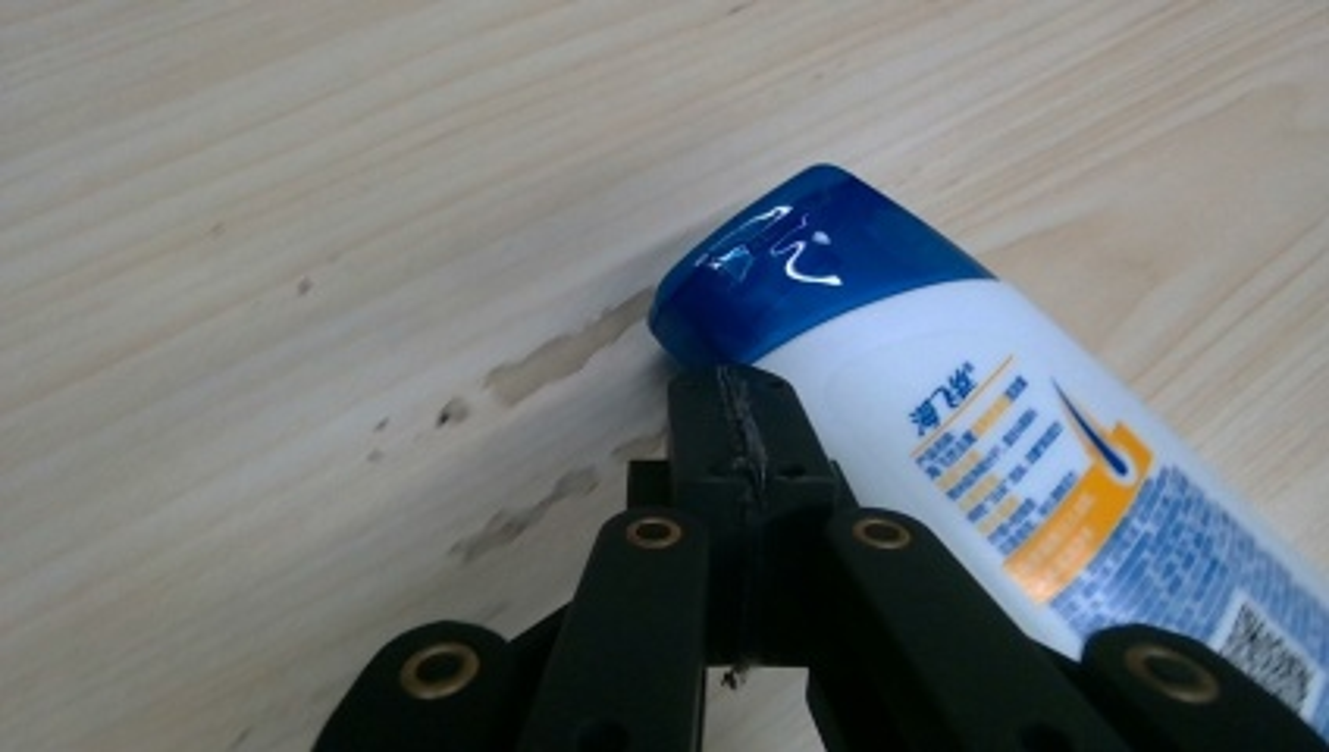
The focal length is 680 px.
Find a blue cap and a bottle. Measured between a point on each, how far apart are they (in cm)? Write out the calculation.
Blue cap: at (822, 249), depth ≈ 12.3 cm
Bottle: at (988, 437), depth ≈ 11.5 cm
Gap in the image plane ≈ 4.2 cm
Depth gap = 12.3 − 11.5 = 0.8 cm
Distance = √(gap in the image plane² + depth gap²) = √(4.2² + 0.8²) = 4.3 cm
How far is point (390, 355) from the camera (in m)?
0.132
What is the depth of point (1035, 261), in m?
0.151
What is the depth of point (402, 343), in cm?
13.3
